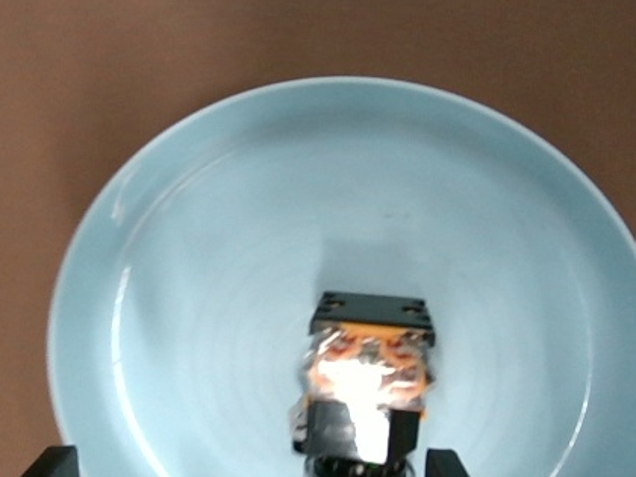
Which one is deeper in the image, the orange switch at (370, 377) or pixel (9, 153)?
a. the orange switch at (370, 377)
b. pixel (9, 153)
b
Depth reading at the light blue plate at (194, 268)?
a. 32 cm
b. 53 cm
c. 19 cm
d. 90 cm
c
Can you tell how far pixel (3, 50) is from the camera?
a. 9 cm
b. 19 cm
b
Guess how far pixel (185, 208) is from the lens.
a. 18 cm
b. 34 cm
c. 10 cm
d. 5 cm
a
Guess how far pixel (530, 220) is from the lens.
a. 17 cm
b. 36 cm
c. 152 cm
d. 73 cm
a
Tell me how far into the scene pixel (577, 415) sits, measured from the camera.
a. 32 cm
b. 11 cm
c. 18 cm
c
